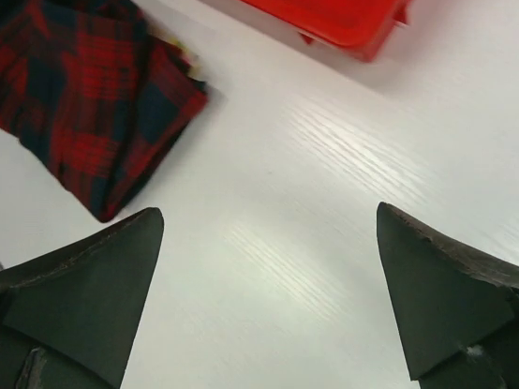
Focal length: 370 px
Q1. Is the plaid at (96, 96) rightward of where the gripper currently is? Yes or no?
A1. no

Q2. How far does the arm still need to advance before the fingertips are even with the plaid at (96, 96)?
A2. 17.6cm

